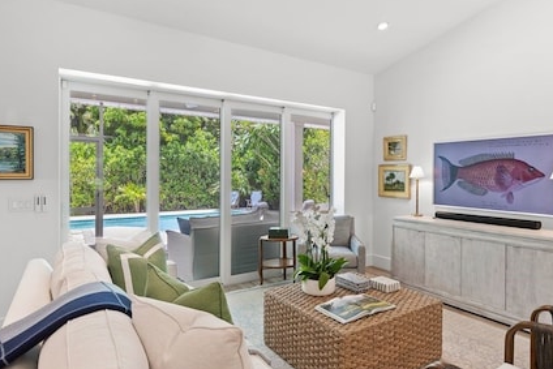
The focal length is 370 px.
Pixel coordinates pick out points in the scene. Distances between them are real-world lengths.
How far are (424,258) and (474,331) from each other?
966 millimetres

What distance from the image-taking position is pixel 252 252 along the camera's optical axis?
464 cm

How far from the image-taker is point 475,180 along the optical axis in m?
3.82

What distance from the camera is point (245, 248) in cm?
460

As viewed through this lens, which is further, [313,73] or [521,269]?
[313,73]

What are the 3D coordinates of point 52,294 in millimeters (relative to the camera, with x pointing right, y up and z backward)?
(-997, -495, -1790)

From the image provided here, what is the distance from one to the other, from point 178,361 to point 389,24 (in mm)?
3972

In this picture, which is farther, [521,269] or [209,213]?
[209,213]

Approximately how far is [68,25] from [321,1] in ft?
7.41

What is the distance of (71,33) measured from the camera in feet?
11.2

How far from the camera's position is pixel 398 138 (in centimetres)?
479

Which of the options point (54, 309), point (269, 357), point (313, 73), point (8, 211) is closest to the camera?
point (54, 309)

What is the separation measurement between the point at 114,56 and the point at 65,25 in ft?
1.36

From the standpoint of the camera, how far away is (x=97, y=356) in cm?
97

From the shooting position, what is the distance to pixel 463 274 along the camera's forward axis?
344 centimetres

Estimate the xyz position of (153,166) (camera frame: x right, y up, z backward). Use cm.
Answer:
(-125, 19, -400)

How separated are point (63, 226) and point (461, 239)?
3.74m

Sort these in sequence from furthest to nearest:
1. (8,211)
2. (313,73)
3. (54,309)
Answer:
(313,73)
(8,211)
(54,309)

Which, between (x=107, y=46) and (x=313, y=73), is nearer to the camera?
(x=107, y=46)

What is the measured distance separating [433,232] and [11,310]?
11.3ft

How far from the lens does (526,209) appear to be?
339 centimetres

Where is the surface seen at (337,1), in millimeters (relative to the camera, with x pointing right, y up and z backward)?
(607, 1784, -3580)

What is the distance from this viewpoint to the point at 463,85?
4.01 m
